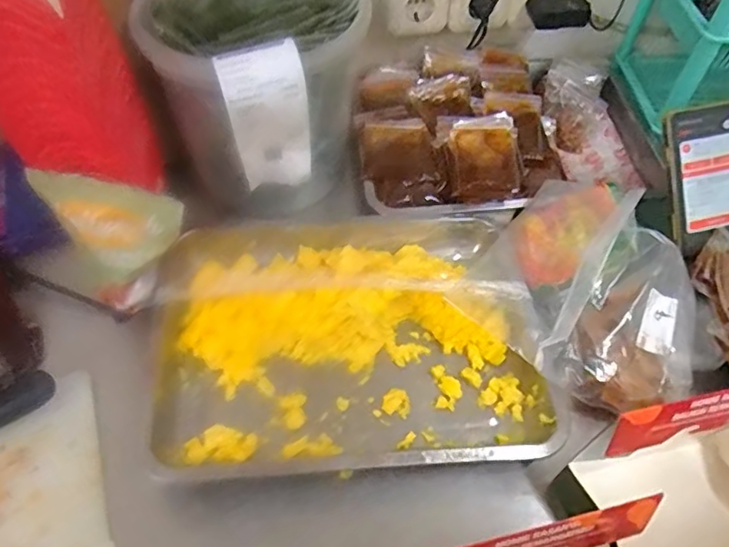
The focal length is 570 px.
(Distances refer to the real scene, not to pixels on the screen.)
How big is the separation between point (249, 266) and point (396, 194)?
0.203 metres

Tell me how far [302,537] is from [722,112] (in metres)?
0.628

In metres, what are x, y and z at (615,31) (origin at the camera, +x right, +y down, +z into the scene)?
(0.376, -0.364, 0.869)

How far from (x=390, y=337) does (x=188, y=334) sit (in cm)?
21.7

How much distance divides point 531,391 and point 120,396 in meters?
0.416

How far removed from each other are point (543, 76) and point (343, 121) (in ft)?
1.185

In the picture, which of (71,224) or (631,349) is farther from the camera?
(631,349)

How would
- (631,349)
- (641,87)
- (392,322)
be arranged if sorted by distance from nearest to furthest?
(631,349) < (392,322) < (641,87)

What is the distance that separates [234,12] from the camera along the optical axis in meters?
0.619

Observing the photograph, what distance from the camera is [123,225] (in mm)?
512

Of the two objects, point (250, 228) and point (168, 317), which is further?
point (250, 228)

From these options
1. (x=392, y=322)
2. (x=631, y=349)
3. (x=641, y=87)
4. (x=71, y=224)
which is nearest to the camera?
(x=71, y=224)

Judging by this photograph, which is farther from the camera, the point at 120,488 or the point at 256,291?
the point at 256,291

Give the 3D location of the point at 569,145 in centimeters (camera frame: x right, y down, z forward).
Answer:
(29.6, -18.5, 83.6)

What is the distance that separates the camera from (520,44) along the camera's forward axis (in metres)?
0.862

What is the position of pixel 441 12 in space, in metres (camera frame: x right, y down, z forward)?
(0.103, -0.351, 0.769)

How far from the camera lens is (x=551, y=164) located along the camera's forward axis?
75.2cm

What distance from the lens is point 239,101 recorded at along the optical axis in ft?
1.795

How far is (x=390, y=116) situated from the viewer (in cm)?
76.8

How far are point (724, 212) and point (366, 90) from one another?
1.517 feet

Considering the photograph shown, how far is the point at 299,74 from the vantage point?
1.797 ft

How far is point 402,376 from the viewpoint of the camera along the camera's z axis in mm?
606

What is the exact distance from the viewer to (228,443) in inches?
21.35
